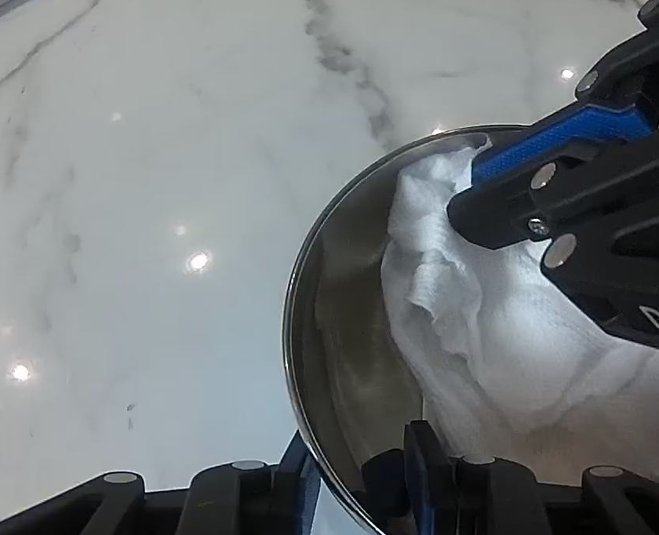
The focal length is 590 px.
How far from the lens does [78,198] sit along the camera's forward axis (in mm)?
257

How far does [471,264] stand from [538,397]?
0.041 meters

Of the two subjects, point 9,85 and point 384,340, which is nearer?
point 384,340

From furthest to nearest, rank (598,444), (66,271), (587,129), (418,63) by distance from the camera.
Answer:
(418,63) → (66,271) → (598,444) → (587,129)

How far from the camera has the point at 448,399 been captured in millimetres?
154

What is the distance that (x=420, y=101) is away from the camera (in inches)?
10.86

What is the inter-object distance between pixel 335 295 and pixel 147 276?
0.113 metres

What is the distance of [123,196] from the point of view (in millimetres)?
255

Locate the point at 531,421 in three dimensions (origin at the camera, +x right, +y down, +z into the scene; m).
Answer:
(0.055, 0.042, 0.150)

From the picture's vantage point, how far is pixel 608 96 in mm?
121

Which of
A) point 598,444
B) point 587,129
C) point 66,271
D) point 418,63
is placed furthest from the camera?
point 418,63

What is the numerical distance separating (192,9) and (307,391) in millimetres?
280

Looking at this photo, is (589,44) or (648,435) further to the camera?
(589,44)

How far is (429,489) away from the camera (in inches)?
4.20

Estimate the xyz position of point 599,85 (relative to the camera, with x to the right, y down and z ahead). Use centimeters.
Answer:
(6.2, -4.3, 12.2)

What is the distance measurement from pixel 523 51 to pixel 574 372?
213mm

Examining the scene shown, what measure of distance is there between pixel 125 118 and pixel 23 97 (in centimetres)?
8.0

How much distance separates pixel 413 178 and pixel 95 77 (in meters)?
0.226

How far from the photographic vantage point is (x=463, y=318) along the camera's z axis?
0.156 metres

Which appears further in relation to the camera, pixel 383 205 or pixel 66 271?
pixel 66 271

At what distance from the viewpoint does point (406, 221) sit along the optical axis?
158 millimetres

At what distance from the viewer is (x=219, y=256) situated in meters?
0.235

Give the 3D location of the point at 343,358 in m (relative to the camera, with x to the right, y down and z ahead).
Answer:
(0.003, 0.023, 0.144)
